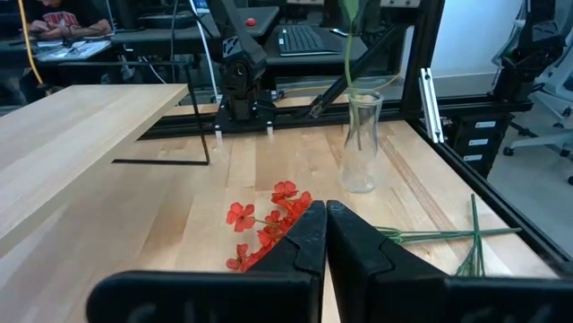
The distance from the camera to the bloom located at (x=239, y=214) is 0.357 meters.
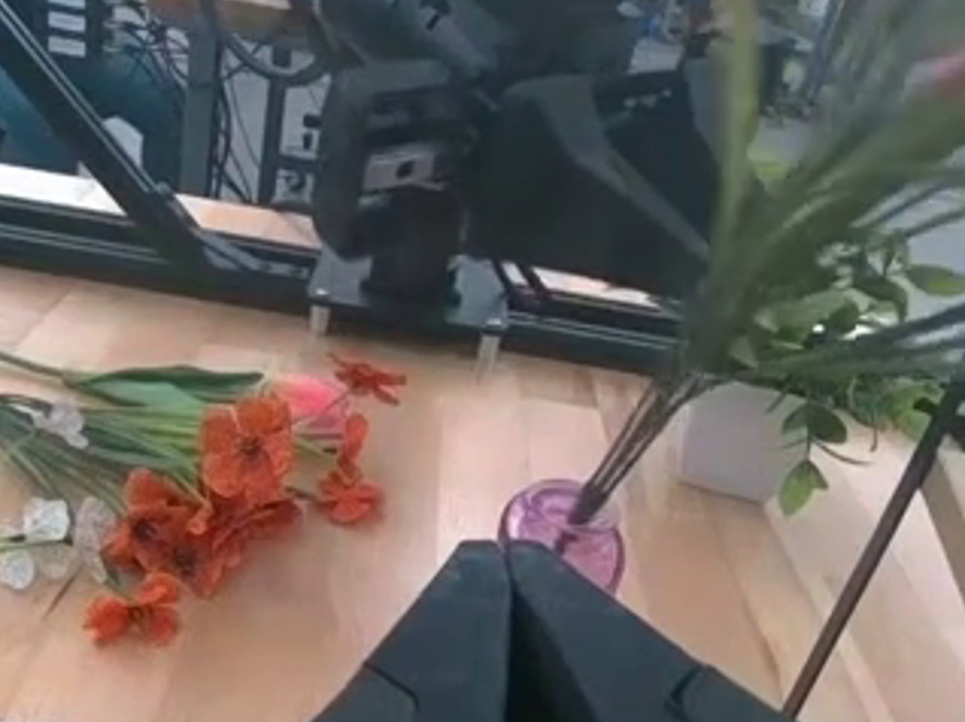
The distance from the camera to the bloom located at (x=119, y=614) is 0.361 meters.
